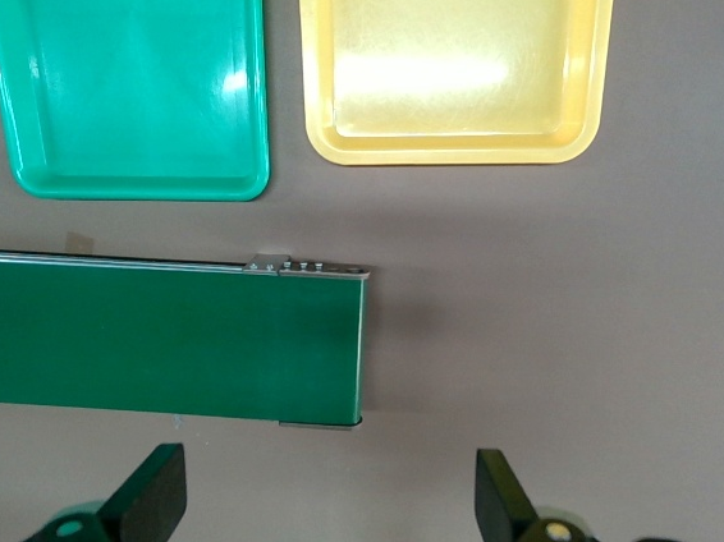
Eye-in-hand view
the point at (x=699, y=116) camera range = 0.46m
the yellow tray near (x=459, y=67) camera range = 0.46m
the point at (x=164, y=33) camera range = 0.47m
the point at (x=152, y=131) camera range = 0.49m
